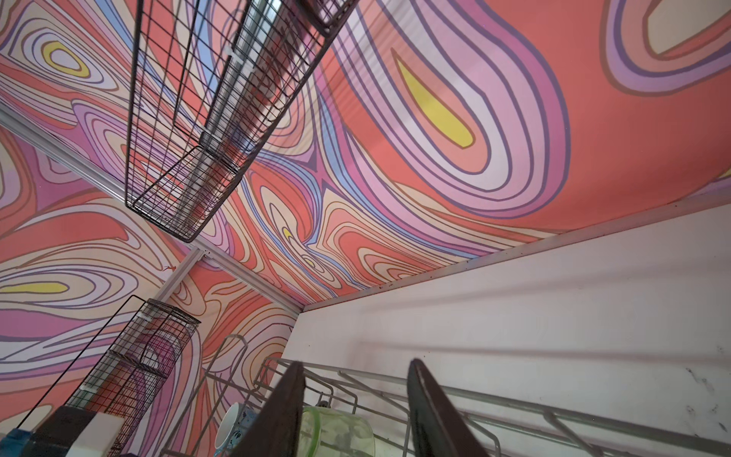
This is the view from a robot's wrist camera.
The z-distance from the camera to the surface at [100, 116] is 55.1 cm.
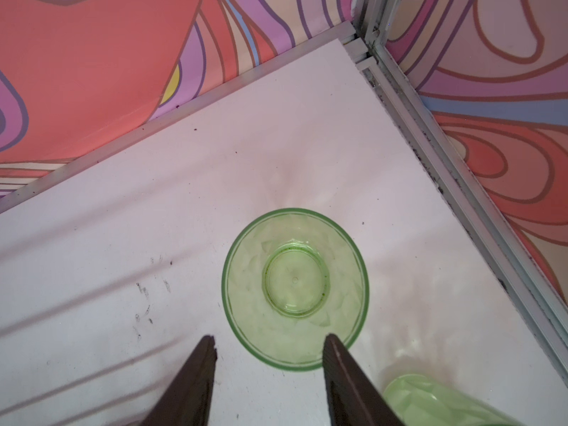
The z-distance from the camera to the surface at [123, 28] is 20.6 cm.
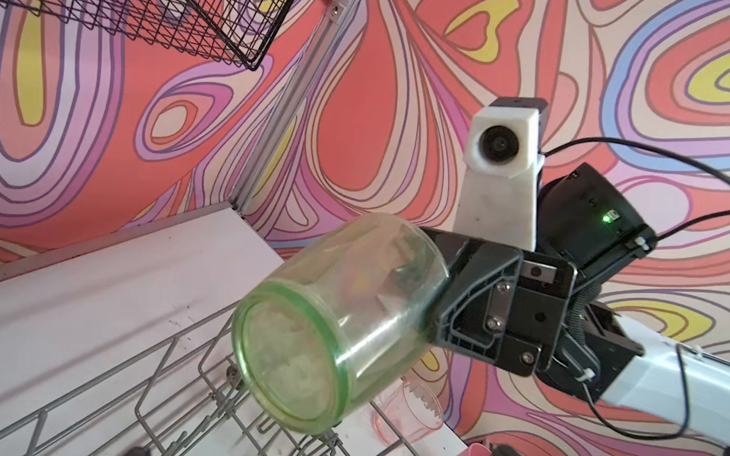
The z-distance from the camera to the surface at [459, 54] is 66.3 cm.
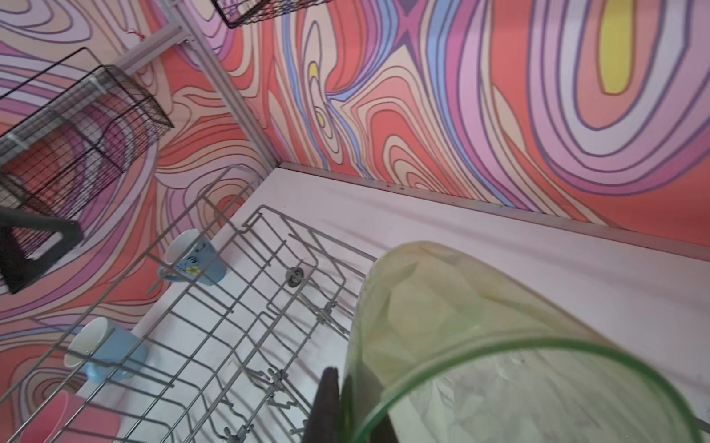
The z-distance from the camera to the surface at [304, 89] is 61.3 cm.
